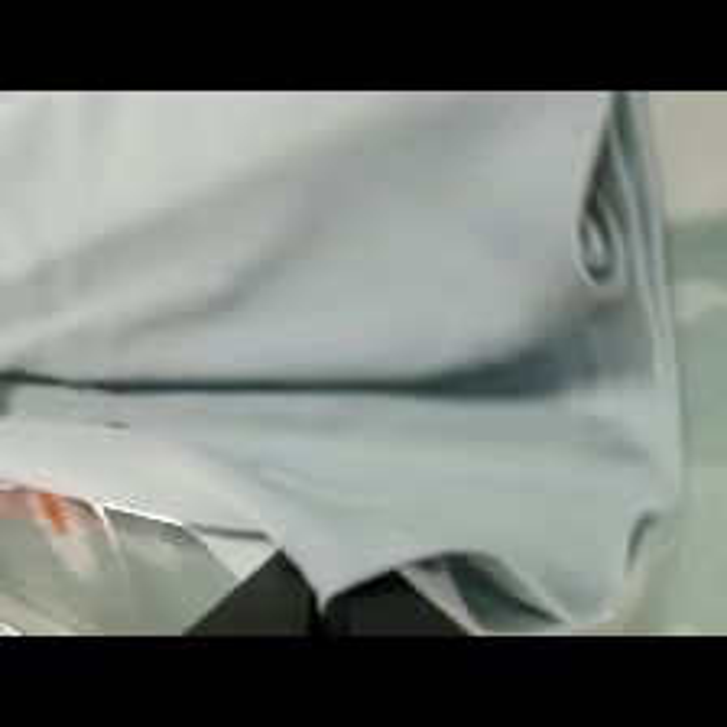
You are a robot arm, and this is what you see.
The z-distance from the camera to pixel (x=608, y=368) is 216 mm.
Measured in 3D, the distance from pixel (x=615, y=189) to pixel (x=637, y=563) is 112 mm.
The 3D distance between pixel (x=618, y=378) and pixel (x=631, y=459) comes to 25 mm.
Relative to the camera, pixel (x=631, y=459) sits at a depth of 220 mm.
Of pixel (x=615, y=189) and pixel (x=637, y=563), the one in front from the camera's view is pixel (x=615, y=189).
The range from the camera to pixel (x=582, y=248) is 205 mm.
distance from pixel (x=637, y=566) to pixel (x=608, y=368) is roughly 63 mm
